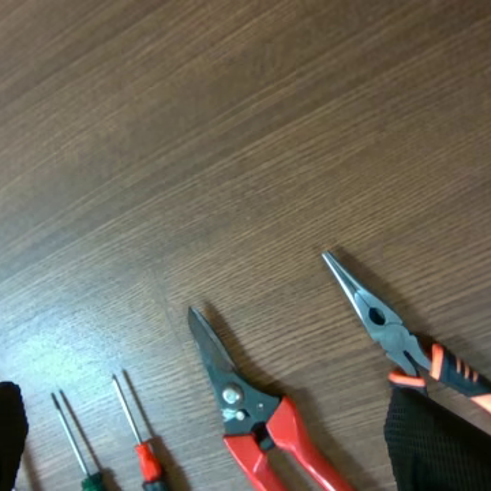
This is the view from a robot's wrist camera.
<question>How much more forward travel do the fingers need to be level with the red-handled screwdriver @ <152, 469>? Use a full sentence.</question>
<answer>Only counting the approach direction, the red-handled screwdriver @ <152, 469> is forward of the fingertip plane by 12.8 cm.</answer>
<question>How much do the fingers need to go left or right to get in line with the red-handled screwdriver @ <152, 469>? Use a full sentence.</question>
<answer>Laterally, the red-handled screwdriver @ <152, 469> lies away from the gripper tips by 3.5 cm left.</answer>
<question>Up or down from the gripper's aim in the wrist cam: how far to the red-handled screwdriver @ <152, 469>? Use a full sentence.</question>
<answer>The up/down move of the end effector in its own frame that lines it up with the red-handled screwdriver @ <152, 469> is 18.3 cm down.</answer>
